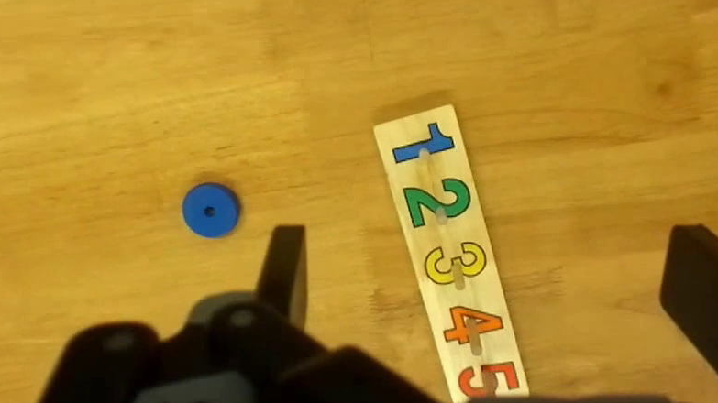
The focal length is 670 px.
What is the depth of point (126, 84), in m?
0.440
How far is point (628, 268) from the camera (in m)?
0.450
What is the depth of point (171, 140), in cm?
44.7
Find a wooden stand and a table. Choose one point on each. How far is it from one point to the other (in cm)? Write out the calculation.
Wooden stand: at (453, 237), depth ≈ 44.7 cm
Table: at (58, 118), depth ≈ 44.7 cm
Gap across the image ≈ 27.4 cm
Depth gap = 44.7 - 44.7 = 0.0 cm
Straight-line distance = √(gap across the image² + depth gap²) = √(27.4² + 0.0²) = 27.4 cm
